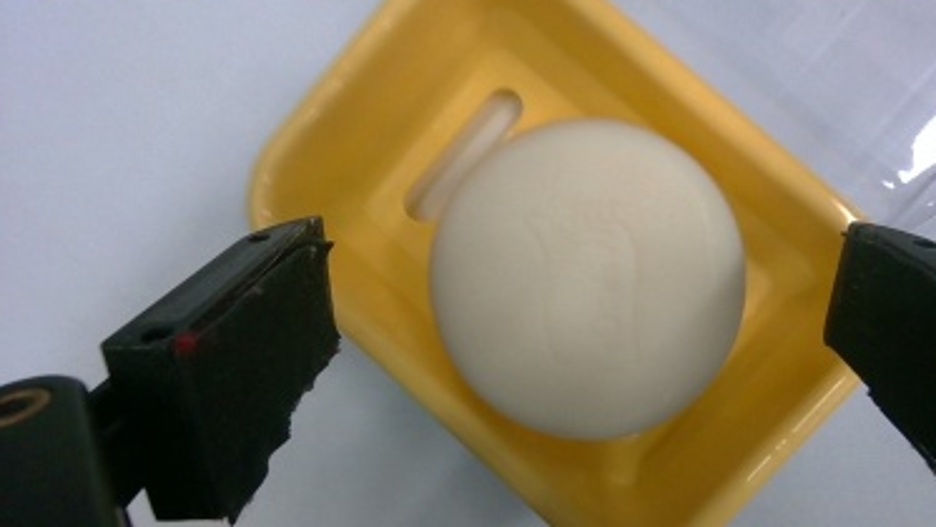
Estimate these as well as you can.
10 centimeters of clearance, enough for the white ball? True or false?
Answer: True
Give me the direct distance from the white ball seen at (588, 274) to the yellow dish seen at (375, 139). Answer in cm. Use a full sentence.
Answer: The direct distance between the white ball and the yellow dish works out to 6.8 centimeters.
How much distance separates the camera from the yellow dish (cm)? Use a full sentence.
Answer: From the viewpoint of this photo, the yellow dish is 13.7 centimeters away.
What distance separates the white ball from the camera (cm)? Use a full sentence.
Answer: The picture puts the white ball at a depth of 10.2 centimeters.
